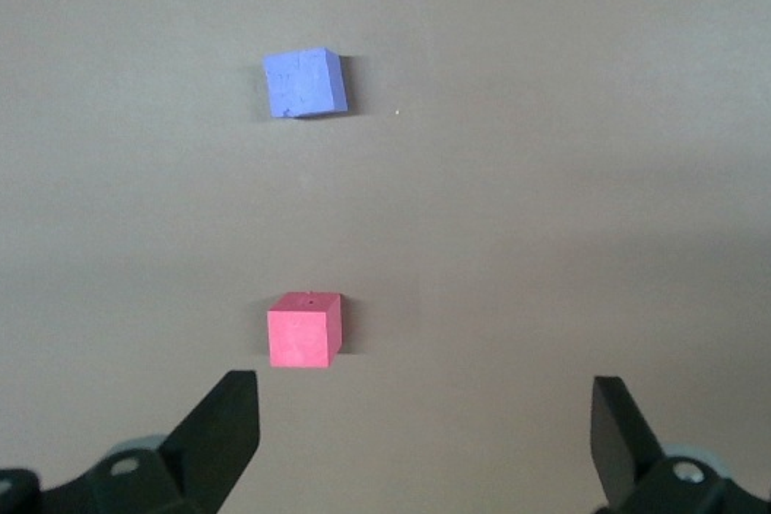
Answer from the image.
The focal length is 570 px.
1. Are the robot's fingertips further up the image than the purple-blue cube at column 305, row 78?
No.
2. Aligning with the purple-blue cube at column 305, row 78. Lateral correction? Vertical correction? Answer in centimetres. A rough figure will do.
Left 14 centimeters / up 14 centimeters.
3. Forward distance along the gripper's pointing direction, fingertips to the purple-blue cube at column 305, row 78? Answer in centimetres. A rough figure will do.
Approx. 39 centimeters.
